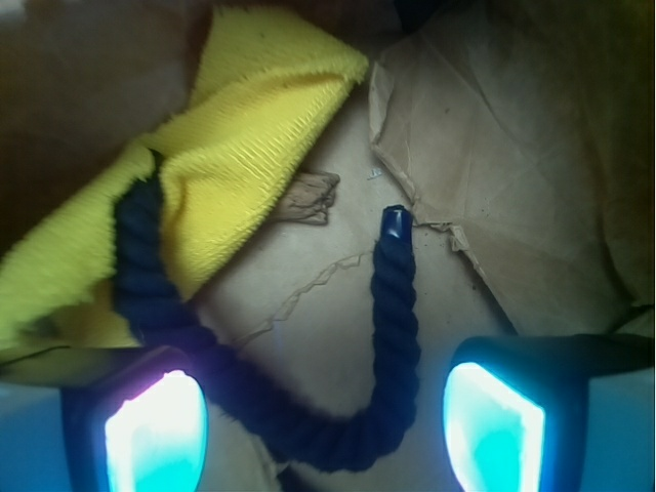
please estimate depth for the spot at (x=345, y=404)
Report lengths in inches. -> 5.1 in.
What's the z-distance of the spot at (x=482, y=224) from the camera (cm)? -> 13.1 cm.
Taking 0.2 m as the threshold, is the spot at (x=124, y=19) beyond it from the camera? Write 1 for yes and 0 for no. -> 0
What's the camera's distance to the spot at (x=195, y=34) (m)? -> 0.105 m.
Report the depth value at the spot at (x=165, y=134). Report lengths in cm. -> 12.0 cm.
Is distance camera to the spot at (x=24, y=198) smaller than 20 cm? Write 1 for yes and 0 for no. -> 1
